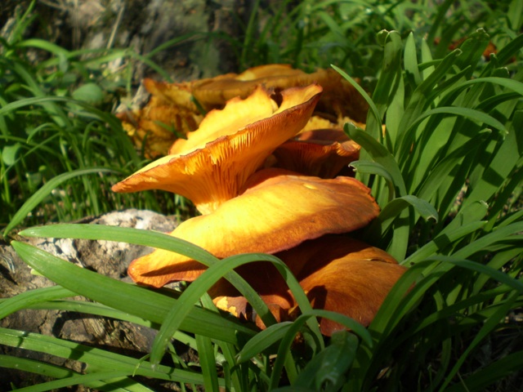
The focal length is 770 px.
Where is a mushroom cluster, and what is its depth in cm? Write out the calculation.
Position in the image: (272, 208)
Endpoints: (179, 140), (382, 299)
Apparent size = sqrt((382 - 179)^2 + (299 - 140)^2) = 258 px
Real size: about 10.8 cm
Depth = focal length * real size / apparent size = 770 * 10.8 / 258 = 32.2 cm
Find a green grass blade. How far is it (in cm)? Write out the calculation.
Position in the image: (154, 243)
Endpoints: (27, 229), (274, 319)
Apparent size = sqrt((274 - 27)^2 + (319 - 229)^2) = 263 px
Real size: about 9.5 cm
Depth = focal length * real size / apparent size = 770 * 9.5 / 263 = 27.8 cm
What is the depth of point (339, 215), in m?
0.31
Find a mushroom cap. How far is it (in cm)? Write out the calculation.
Position in the image: (263, 223)
Endpoints: (128, 269), (366, 189)
Apparent size = sqrt((366 - 128)^2 + (269 - 189)^2) = 251 px
Real size: about 10.3 cm
Depth = focal length * real size / apparent size = 770 * 10.3 / 251 = 31.6 cm
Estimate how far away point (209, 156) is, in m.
0.31
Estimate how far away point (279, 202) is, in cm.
31.9
